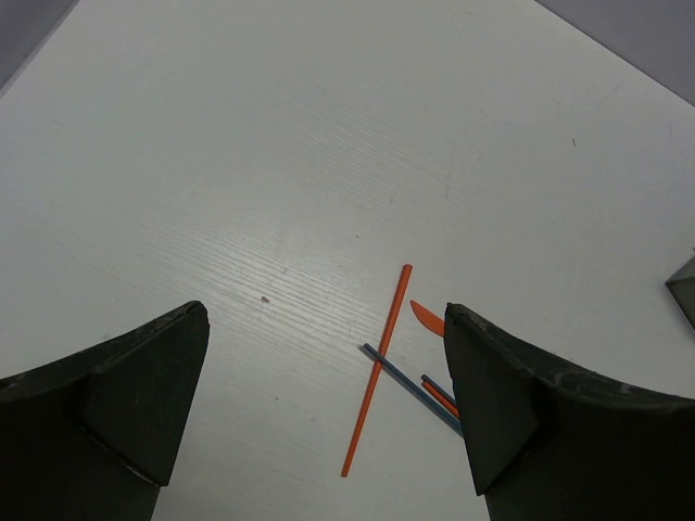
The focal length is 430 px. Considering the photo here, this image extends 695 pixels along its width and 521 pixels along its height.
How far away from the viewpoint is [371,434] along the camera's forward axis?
1.154 feet

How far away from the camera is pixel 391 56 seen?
44.9 centimetres

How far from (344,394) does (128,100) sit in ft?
1.008

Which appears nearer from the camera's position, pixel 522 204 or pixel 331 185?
pixel 331 185

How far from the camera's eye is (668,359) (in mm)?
463

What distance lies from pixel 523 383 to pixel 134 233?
0.323 meters

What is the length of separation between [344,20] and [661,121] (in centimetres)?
43.9

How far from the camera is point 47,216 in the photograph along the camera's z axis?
1.047 ft

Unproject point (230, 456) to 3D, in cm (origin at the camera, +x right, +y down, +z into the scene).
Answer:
(-8.1, 14.4, 31.7)

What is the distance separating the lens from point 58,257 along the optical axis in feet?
1.034

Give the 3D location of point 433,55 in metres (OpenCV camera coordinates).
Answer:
(0.104, -0.230, 0.467)

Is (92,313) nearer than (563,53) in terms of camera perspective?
Yes

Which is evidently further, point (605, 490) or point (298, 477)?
point (298, 477)

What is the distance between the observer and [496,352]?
0.097 meters

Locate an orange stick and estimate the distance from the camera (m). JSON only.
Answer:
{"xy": [377, 369], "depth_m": 0.364}

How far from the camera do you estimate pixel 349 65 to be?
1.415 feet

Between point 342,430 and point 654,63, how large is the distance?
0.623 meters

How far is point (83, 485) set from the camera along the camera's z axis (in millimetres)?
79
